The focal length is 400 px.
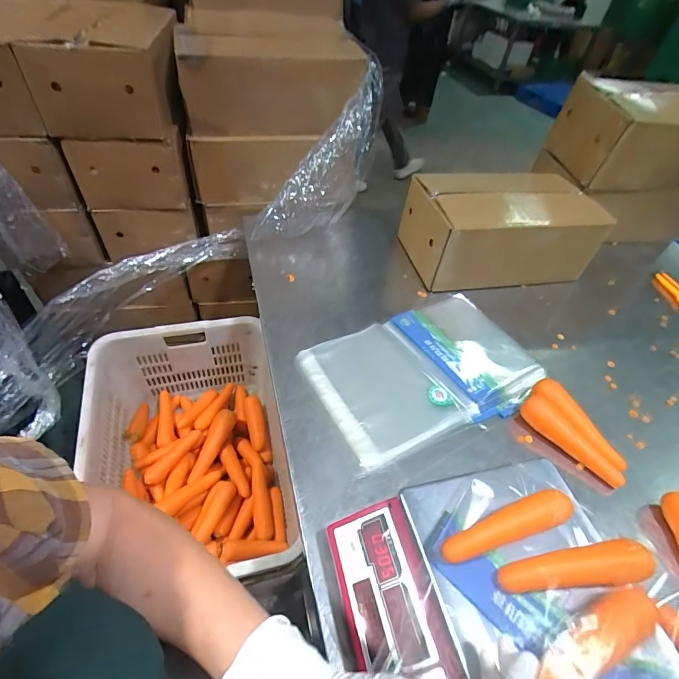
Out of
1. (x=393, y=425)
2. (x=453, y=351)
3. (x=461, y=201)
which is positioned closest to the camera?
(x=393, y=425)

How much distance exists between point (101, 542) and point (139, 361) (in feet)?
2.695

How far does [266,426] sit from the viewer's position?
3.601 feet

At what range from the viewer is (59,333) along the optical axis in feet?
3.514

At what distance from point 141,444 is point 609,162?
1.370 metres

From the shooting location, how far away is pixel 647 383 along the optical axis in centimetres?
81.1

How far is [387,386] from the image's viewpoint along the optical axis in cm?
73.2

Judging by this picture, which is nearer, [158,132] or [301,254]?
[158,132]

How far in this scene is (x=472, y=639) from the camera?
39.4 cm

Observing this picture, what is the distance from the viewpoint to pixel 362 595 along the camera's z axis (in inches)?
18.48

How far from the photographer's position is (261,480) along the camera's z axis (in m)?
0.994

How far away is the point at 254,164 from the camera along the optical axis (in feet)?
3.612

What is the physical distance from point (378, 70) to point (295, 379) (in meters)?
0.827

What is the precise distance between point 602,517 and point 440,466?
0.848 ft

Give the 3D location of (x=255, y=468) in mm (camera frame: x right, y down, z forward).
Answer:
(-210, 324, 1004)

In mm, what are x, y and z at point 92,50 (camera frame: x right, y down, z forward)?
(-445, -520, 721)

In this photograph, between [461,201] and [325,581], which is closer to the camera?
[325,581]

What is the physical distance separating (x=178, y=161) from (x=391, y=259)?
0.575 metres

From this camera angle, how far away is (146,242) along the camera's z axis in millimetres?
1095

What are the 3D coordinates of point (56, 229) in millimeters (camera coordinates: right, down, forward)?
(-703, -272, 995)

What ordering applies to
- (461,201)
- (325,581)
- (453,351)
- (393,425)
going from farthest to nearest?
(461,201) > (453,351) > (393,425) > (325,581)

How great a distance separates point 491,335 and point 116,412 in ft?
2.928

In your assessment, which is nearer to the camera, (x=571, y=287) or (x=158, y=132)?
(x=158, y=132)
